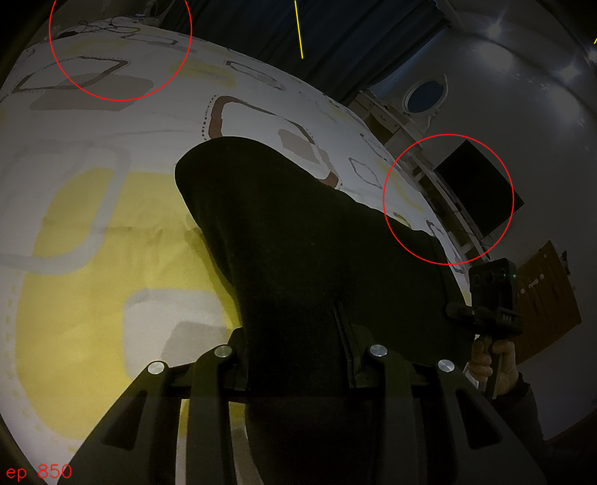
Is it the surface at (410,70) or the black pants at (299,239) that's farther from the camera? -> the surface at (410,70)
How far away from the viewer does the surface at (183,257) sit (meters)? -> 0.15 m
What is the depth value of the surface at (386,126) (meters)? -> 2.24 m
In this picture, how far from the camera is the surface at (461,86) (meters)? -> 1.79 m
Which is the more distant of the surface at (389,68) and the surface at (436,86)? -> the surface at (389,68)
